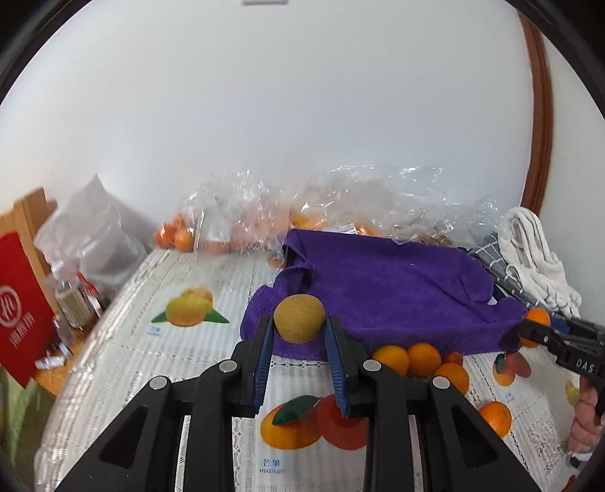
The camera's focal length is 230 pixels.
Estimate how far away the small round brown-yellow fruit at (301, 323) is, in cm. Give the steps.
Physical span ≈ 2.6 cm
Endpoints: (295, 295), (305, 342)
Span in pixels = √((305 - 295)² + (342 - 295)²) = 48 px
Depth = focal length · physical span / span in pixels = 230 · 2.6 / 48 = 12.5 cm
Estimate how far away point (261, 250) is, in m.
0.334
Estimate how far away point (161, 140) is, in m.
0.360
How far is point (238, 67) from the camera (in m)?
0.302
